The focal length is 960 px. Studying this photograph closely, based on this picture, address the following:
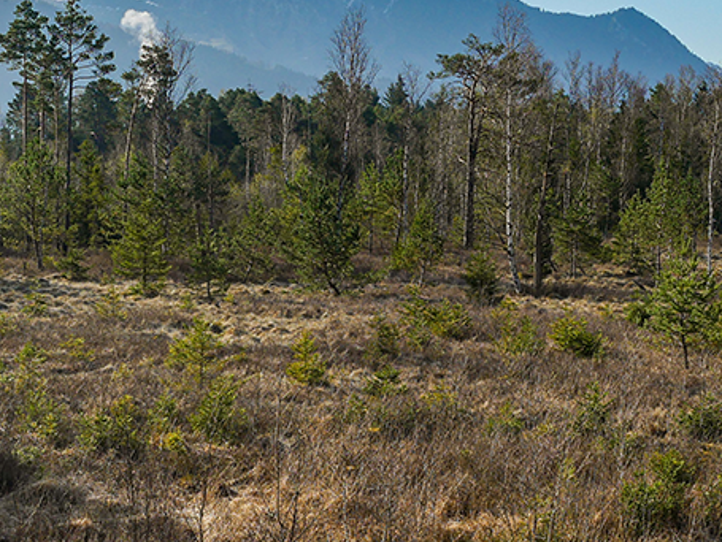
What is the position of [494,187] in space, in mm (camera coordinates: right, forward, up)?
(4356, 31637, 2690)

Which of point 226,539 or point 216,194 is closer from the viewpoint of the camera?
point 226,539

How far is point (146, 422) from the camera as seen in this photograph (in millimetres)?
10205

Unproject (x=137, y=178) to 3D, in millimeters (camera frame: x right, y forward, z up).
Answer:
(-7534, 32541, 3088)

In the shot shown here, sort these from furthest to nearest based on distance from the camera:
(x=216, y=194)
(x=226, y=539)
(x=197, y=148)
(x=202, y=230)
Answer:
(x=197, y=148) → (x=216, y=194) → (x=202, y=230) → (x=226, y=539)

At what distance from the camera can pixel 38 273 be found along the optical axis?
105 ft

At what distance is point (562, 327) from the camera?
15.7 metres

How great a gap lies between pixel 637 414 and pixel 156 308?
14692 mm

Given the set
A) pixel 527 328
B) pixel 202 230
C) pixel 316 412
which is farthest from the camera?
pixel 202 230

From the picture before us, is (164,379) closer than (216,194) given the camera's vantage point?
Yes

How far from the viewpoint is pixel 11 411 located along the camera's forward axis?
10813 mm

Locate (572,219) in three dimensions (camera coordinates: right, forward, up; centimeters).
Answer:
(694, 3176, 166)

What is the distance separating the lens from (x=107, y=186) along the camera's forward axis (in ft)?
131

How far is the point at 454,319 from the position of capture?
1753 centimetres

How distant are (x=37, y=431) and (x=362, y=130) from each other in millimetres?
46802

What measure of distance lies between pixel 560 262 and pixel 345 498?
96.3 ft

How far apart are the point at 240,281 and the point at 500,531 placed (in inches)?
931

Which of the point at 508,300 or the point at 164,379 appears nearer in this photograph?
the point at 164,379

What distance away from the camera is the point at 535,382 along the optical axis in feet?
43.3

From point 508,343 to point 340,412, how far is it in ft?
17.8

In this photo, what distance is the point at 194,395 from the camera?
11.7 m

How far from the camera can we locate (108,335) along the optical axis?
17.9 metres

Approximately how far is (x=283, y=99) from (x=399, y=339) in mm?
43305
